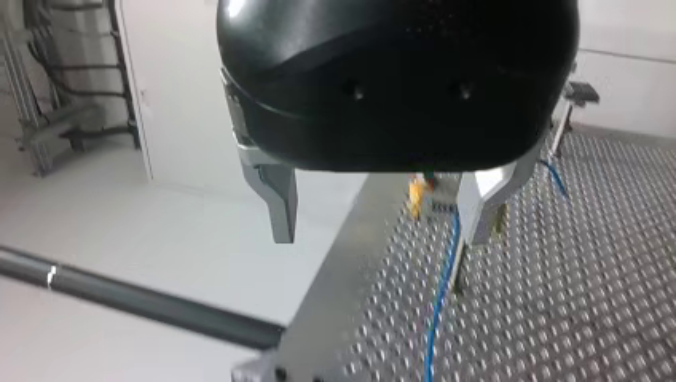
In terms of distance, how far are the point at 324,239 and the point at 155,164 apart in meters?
0.726

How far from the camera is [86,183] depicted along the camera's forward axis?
1.881 m

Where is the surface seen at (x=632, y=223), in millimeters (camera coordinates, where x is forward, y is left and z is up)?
(600, -357, -27)

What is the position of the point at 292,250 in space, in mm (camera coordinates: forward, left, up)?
(1623, 166, -165)

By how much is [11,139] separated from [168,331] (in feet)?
4.730

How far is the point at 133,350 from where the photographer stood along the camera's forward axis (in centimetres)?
124.7

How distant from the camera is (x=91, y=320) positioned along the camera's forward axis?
1.319 meters

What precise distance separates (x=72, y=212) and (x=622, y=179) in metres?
1.699

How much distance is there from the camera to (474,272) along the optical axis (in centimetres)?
49.9

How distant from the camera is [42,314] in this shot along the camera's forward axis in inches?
52.16

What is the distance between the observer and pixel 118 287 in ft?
1.579

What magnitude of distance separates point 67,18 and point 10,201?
28.67 inches

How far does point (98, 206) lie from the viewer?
5.785ft

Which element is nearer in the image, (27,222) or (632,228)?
(632,228)

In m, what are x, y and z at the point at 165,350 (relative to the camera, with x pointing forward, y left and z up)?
(1.253, 0.456, -0.385)

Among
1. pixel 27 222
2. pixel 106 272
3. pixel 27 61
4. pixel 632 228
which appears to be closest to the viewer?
pixel 632 228

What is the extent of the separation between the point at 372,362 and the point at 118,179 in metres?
1.794

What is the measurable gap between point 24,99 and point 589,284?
1.992m

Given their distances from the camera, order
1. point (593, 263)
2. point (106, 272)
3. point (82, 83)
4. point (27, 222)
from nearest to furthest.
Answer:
1. point (593, 263)
2. point (106, 272)
3. point (27, 222)
4. point (82, 83)

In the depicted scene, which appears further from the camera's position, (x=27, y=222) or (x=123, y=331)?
(x=27, y=222)

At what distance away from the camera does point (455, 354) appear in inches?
16.01

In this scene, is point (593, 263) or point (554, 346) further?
point (593, 263)

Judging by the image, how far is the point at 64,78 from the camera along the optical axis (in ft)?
6.406
